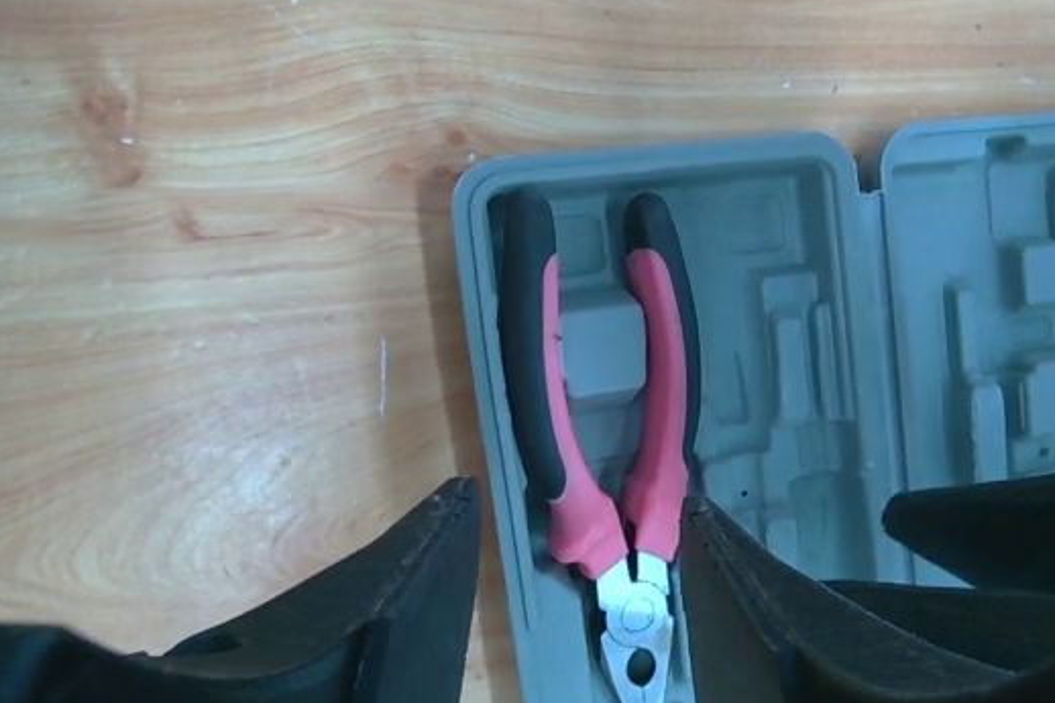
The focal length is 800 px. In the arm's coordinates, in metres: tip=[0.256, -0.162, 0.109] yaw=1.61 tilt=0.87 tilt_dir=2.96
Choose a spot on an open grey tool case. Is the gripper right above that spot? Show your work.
Open grey tool case: pixel (772, 217)
Where the gripper would land: (515, 465)
Offset right in the image ≈ 0.082 m
Offset up in the image ≈ 0.077 m
Image right, in the arm's axes = (cos(yaw), sin(yaw)) = (cos(1.61), sin(1.61)) = (-0.039, 0.999)
Image up, in the arm's axes = (-sin(yaw), cos(yaw)) = (-0.999, -0.039)
Move = offset right * image right + offset up * image up = 0.082 * (-0.039, 0.999) + 0.077 * (-0.999, -0.039) = (-0.080, 0.079) m
Goal = tip + move = (0.256, -0.162) + (-0.080, 0.079) = (0.176, -0.083) m
Distance to move = sqrt((-0.080)^2 + 0.079^2) = 0.112 m
Lined up (within 0.02 m)? 0.112 >= 0.02, so no
